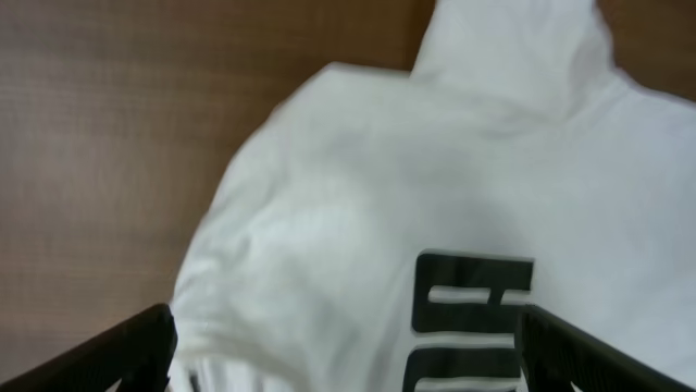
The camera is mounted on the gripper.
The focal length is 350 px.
The separation between the fingertips and the cloth at pixel (506, 152) measures eighteen centimetres.
